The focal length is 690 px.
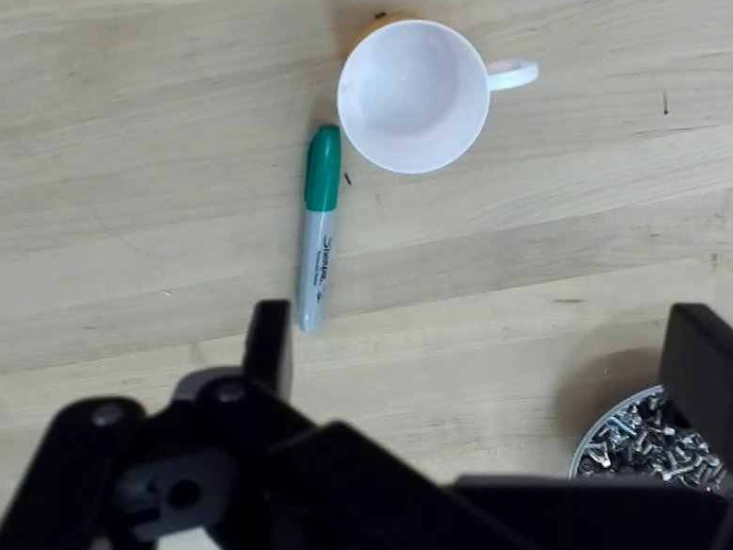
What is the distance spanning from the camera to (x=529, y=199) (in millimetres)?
438

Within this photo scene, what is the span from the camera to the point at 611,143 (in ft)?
1.396

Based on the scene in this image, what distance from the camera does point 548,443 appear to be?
0.515m

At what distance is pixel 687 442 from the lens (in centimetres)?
49.1

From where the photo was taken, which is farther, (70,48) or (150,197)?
(150,197)

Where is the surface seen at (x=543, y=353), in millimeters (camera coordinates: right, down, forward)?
(122, 54, 483)

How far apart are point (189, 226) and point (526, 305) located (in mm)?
228

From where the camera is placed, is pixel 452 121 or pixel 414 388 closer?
pixel 452 121

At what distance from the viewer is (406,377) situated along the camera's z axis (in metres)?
0.488

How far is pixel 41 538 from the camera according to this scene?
0.271ft

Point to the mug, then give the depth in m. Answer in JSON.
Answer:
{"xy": [411, 97], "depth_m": 0.403}

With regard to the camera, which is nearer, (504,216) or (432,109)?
(432,109)

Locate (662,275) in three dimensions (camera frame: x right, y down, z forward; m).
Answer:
(0.195, 0.000, 0.463)

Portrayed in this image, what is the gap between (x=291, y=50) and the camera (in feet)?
1.298

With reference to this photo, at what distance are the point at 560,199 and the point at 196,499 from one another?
14.43 inches

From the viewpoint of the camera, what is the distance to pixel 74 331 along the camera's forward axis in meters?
0.465

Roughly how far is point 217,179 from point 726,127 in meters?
0.313

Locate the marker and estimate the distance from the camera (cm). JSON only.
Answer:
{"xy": [318, 240], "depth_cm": 42.4}

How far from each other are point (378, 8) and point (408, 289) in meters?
0.177
